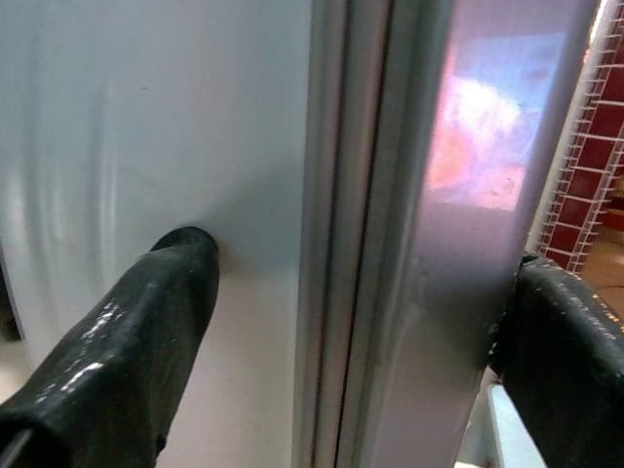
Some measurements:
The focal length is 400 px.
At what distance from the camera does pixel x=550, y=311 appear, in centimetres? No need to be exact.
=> 7 cm
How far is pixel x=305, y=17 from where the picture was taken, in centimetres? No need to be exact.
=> 7 cm
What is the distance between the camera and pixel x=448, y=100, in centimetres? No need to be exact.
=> 6 cm
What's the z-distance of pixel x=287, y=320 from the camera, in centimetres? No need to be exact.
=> 10 cm
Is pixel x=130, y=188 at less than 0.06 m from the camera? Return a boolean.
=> False
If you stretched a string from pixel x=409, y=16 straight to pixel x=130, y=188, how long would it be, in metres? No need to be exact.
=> 0.08 m
